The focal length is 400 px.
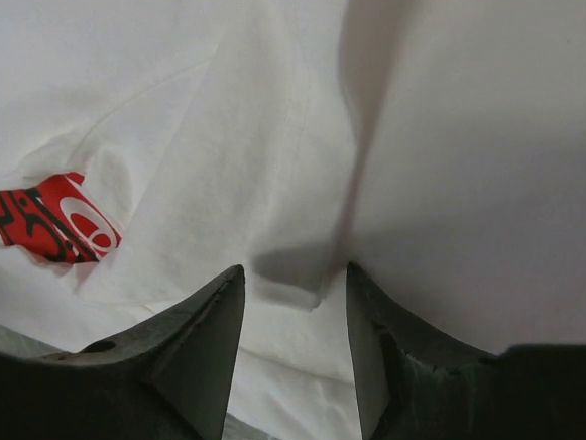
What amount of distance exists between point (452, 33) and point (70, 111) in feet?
0.564

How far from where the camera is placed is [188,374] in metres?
0.082

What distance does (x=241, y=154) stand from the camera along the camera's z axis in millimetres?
152

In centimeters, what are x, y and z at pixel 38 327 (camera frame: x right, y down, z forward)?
(-21.7, 9.2, 34.2)

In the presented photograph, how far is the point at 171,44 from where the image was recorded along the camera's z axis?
0.147m

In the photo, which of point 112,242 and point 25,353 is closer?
point 112,242

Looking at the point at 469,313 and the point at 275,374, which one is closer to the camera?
the point at 469,313

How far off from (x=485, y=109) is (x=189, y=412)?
0.103 metres

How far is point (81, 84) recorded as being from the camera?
0.182m

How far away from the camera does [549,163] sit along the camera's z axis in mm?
101

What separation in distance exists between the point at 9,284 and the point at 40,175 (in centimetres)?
18.0

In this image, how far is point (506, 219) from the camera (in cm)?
11.3

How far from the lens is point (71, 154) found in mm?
199

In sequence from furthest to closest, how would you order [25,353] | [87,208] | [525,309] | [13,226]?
[25,353]
[13,226]
[87,208]
[525,309]

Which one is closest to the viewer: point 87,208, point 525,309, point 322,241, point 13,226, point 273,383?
point 525,309

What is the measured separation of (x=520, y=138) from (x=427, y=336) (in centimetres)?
6.0

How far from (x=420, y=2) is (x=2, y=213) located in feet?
0.999

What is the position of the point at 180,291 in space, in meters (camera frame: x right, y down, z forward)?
(-0.055, 0.034, 0.193)

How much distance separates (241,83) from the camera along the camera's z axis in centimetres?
13.9

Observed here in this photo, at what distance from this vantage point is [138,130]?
0.582ft

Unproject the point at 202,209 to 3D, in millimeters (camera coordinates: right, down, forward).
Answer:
(-39, -4, 172)

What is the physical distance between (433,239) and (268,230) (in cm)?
6.6

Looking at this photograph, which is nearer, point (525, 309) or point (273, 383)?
point (525, 309)
